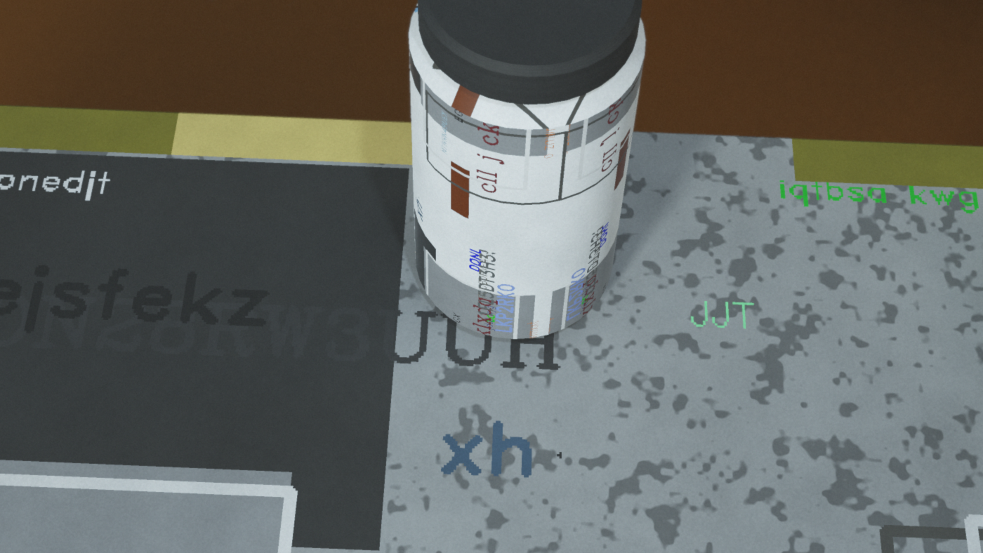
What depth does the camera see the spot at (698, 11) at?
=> approx. 1529 mm
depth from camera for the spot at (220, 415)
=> approx. 509 mm
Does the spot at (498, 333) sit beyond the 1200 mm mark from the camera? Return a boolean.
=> false
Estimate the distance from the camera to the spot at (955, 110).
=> approx. 1471 mm
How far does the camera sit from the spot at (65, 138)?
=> approx. 566 mm
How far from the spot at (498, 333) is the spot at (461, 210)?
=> approx. 61 mm
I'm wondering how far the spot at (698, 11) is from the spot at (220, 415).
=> approx. 1094 mm
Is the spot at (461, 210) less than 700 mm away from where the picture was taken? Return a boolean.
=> true
